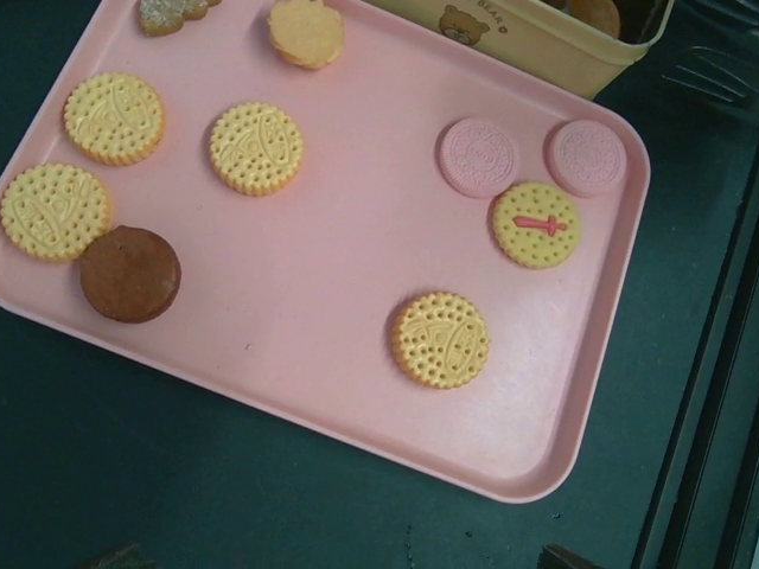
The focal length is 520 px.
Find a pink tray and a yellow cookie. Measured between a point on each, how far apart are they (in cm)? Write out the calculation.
Pink tray: pixel (306, 260), depth ≈ 26.2 cm
Yellow cookie: pixel (55, 198), depth ≈ 24.1 cm
Difference in the image plane ≈ 12.0 cm
Depth difference = 26.2 - 24.1 = 2.1 cm
Distance = √(difference in the image plane² + depth difference²) = √(12.0² + 2.1²) = 12.2 cm
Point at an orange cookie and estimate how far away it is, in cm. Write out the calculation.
Location: (439, 326)
Edge pixels: (391, 340), (489, 340)
Size in pixels = 489 - 391 = 98 px
Actual size ≈ 4.9 cm
Distance = focal length × actual size / size in pixels = 520 × 4.9 / 98 = 26.0 cm
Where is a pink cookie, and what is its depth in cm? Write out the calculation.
Location: (478, 151)
Edge pixels: (439, 158), (517, 158)
Size in pixels = 517 - 439 = 78 px
Actual size ≈ 4.4 cm
Distance = focal length × actual size / size in pixels = 520 × 4.4 / 78 = 29.3 cm
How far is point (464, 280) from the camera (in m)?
0.27
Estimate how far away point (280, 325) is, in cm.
25.4
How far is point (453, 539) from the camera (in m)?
0.25
